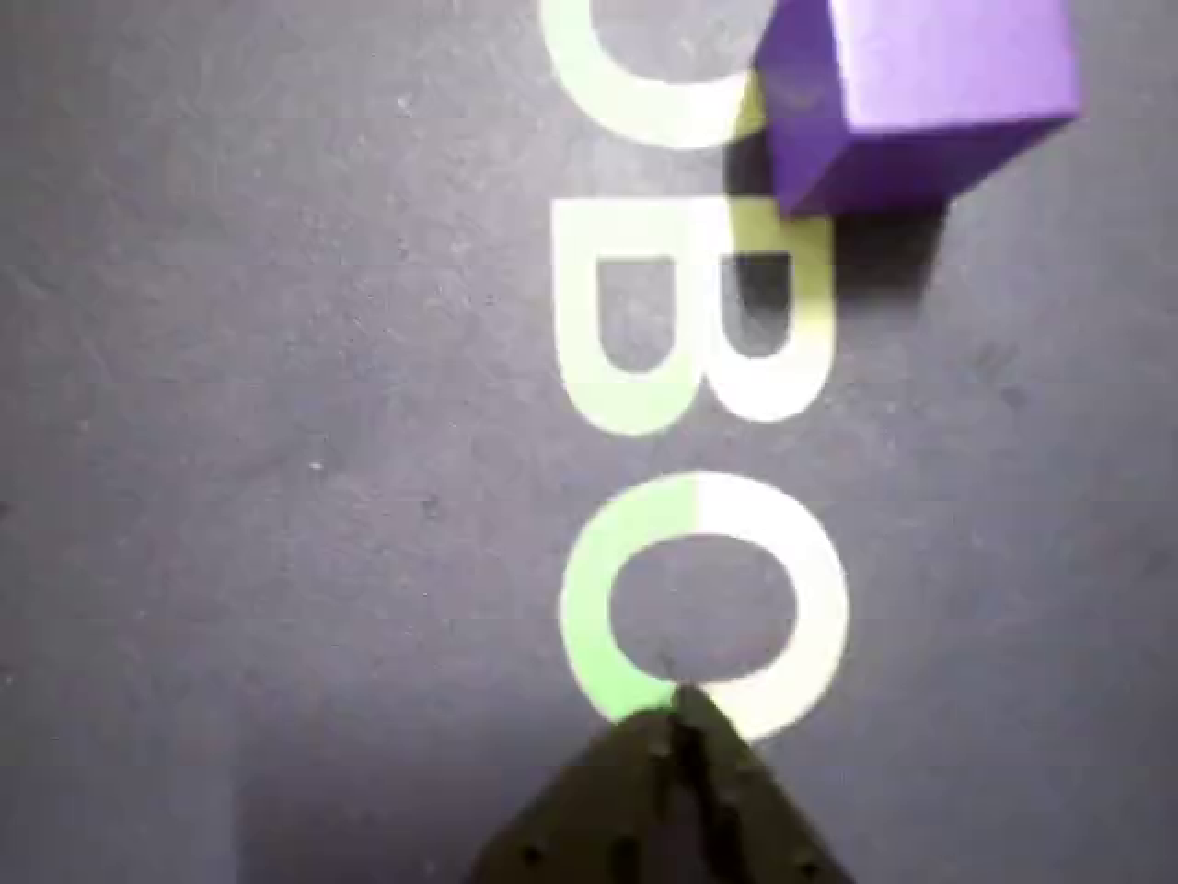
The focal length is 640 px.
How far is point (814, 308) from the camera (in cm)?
8.0
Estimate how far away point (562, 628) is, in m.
0.08
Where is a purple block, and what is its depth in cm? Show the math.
Position in the image: (915, 94)
Opposite edges: (764, 108), (1079, 95)
Span in pixels = √((1079 − 764)² + (108 − 95)²) = 315 px
Physical span ≈ 3.1 cm
Distance = focal length × physical span / span in pixels = 640 × 3.1 / 315 = 6.3 cm
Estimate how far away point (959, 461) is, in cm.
8.1
